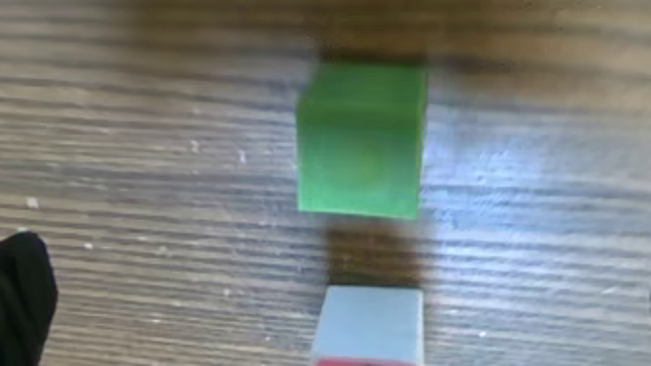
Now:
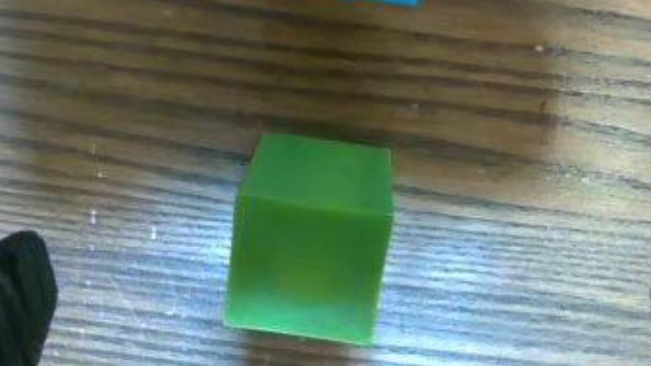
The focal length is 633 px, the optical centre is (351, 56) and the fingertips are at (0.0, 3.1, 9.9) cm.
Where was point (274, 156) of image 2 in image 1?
[327, 82]
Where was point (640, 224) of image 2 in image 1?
out of view
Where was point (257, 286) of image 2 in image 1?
[321, 174]
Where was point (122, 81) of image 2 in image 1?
[208, 34]
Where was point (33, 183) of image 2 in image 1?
[147, 123]
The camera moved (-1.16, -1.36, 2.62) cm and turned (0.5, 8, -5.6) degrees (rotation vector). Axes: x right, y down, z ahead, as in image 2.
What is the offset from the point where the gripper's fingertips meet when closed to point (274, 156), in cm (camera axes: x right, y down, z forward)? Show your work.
Match in image 1: (327, 82)
Lens distortion: small
With the camera's turn undone = (327, 82) rotated by (-0.5, -8, 5.6) degrees = (235, 81)
Shift in y = 81 - 156 = -75 px
Pixels from centre = 81 - 56 = 25 px
Depth = (focal length * move down - pixels from centre * move ahead) / shift = (633 * (-1.36) - 25 * 2.62) / (-75) = (-860.88 - 65.5) / (-75) = -926.38 / (-75) = 12.4 cm
Right of the camera = (x - centre x) * depth / focal length = (274 - 351) * 12.4 / 633 = -1.5 cm
Down from the camera = (y - centre y) * depth / focal length = (156 - 56) * 12.4 / 633 = 2.0 cm
Offset = (right, down, depth) - fingertips = (-1.5, 2.0, 12.4) - (0.0, 3.1, 9.9) = (-1.5, -1.1, 2.5) cm
Would the fingertips close on that exact spot? no
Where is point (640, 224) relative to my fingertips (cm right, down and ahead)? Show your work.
Match in image 1: out of view, so can't triangulate
Depth by eye ≈ 12.9 cm
Right of the camera = (x - centre x) * depth / focal length = (640 - 351) * 12.9 / 633 = 5.9 cm
Down from the camera = (y - centre y) * depth / focal length = (224 - 56) * 12.9 / 633 = 3.4 cm
Offset = (right, down, depth) - fingertips = (5.9, 3.4, 12.9) - (0.0, 3.1, 9.9) = (5.9, 0.3, 3.0) cm
Would the fingertips close on that exact spot? no
